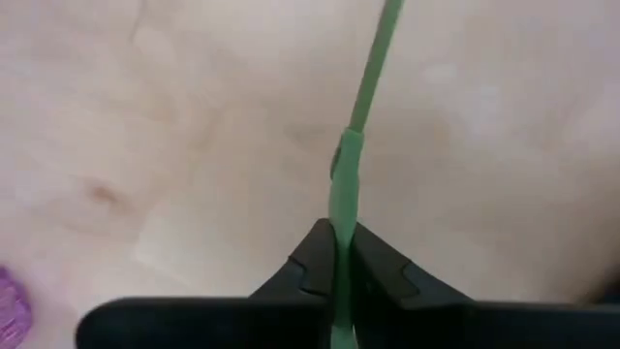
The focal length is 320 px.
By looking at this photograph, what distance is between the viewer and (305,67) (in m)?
0.123

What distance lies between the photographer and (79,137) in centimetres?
13.5

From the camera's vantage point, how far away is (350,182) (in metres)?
0.136

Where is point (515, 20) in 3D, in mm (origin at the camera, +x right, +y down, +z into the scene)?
(75, -57, 115)

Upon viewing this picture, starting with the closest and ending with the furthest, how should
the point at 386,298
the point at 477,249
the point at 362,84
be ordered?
1. the point at 386,298
2. the point at 362,84
3. the point at 477,249

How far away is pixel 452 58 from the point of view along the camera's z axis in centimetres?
12.0

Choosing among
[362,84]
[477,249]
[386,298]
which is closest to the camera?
[386,298]

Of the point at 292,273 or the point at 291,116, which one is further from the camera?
the point at 291,116

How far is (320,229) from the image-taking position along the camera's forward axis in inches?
3.76

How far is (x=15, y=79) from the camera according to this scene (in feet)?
0.419

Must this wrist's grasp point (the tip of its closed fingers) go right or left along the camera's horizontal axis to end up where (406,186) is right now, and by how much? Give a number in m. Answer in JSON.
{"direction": "right", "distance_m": 0.030}

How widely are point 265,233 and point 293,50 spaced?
8.0cm

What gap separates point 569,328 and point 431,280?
0.101ft

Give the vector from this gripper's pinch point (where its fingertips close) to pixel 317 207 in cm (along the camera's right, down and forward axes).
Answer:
(-0.8, -0.5, 3.2)

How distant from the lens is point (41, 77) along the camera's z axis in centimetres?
12.7

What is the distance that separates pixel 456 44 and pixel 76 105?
15.5 centimetres

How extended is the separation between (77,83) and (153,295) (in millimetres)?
105

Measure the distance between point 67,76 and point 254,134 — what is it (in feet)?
0.259

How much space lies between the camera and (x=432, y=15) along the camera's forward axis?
115mm

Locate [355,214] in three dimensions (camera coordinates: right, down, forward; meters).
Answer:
(0.019, 0.017, 0.141)

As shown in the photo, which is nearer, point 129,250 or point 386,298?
point 386,298

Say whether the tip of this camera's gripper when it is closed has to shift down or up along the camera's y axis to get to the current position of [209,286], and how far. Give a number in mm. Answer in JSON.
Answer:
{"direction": "down", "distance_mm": 36}

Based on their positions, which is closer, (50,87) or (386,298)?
(386,298)

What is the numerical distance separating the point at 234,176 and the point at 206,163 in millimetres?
13

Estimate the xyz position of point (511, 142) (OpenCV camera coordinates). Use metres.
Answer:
(0.082, -0.014, 0.129)

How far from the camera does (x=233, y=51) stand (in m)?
0.122

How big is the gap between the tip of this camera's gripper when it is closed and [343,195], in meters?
0.031
